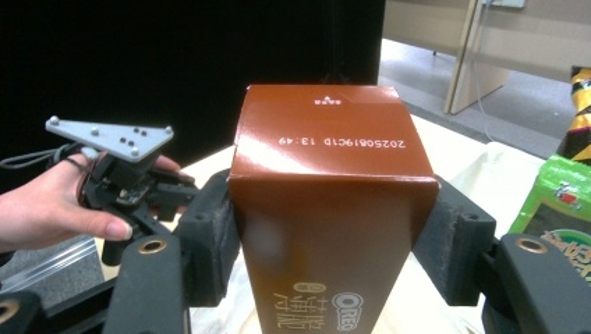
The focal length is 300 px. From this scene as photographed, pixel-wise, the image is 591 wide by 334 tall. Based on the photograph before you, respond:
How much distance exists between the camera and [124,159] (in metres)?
0.248

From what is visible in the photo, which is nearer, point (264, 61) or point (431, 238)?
point (431, 238)

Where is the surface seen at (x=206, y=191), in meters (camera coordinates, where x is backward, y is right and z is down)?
(-0.081, -0.024, 0.006)

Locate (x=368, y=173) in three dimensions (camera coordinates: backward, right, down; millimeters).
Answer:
(-76, 18, 1)

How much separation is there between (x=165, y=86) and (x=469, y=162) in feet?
3.355

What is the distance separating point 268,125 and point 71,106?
1.100m

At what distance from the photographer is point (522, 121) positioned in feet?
5.498

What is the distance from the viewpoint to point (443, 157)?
0.509 metres

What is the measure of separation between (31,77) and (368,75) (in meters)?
1.296

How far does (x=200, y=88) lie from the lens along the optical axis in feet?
3.842

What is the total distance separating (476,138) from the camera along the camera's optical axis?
5.235 feet

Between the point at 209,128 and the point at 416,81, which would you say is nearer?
the point at 209,128

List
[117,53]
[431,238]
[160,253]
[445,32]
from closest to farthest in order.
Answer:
[160,253] < [431,238] < [117,53] < [445,32]

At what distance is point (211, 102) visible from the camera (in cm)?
122.9

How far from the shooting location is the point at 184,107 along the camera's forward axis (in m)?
1.165

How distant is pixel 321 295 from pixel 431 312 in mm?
259

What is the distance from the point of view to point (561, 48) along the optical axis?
4.201ft

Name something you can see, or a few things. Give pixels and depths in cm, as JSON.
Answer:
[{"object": "green snack bag", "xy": [558, 202], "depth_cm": 26.9}, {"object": "tall brown Oreo box", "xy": [328, 202], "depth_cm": 7.9}]
